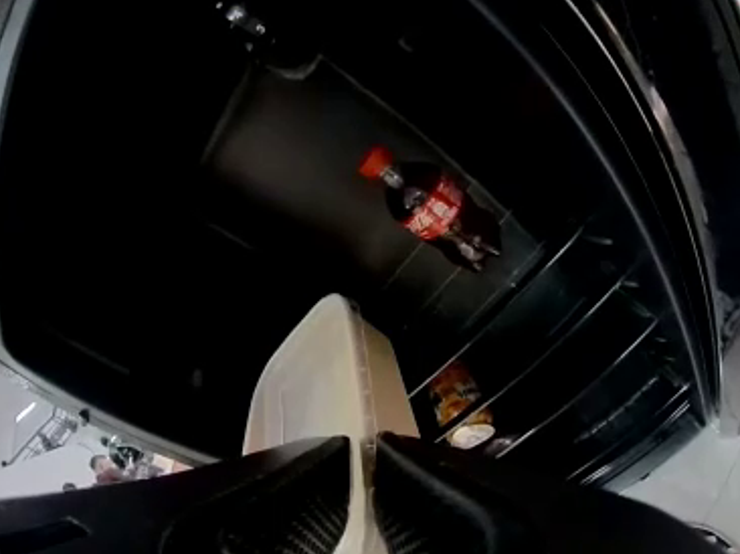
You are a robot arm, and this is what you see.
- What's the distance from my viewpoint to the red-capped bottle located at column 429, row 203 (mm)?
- Approx. 276 millimeters
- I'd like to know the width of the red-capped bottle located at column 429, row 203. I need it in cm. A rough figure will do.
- Approx. 6 centimeters
